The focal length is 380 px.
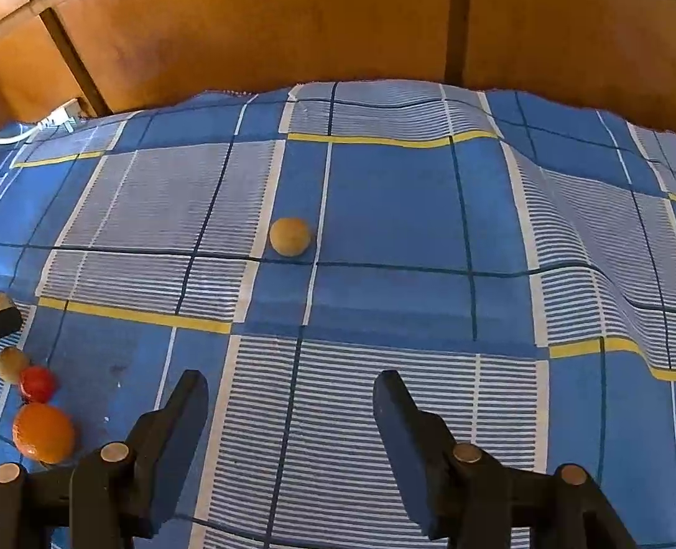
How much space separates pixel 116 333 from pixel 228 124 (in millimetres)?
192

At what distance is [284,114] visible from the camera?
0.293 meters

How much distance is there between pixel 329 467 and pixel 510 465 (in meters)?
0.093

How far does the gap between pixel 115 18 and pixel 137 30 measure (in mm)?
28

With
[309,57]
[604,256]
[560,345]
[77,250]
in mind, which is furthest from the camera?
[309,57]

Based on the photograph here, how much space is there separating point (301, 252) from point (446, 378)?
0.363 feet

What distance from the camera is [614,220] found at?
23.4cm

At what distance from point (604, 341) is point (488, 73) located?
26.6 cm

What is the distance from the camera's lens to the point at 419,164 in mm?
263

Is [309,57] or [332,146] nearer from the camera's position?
[332,146]

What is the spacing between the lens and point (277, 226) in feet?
0.729

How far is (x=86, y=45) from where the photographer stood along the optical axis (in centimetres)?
27.7

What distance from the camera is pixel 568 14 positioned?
237mm

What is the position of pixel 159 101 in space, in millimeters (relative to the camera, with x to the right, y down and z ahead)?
(-188, -189, 351)

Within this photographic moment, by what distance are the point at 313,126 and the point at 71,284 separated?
22.2 cm

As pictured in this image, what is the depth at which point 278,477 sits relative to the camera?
16.8 centimetres

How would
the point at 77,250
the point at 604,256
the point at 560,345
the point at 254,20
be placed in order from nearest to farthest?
1. the point at 560,345
2. the point at 604,256
3. the point at 77,250
4. the point at 254,20

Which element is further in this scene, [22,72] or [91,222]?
[22,72]

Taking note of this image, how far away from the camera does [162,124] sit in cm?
30.7

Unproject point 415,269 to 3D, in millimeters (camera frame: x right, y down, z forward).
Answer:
(46, -3, 222)

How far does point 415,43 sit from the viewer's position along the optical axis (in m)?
0.294

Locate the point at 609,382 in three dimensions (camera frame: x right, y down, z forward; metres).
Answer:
(0.145, 0.055, 0.159)
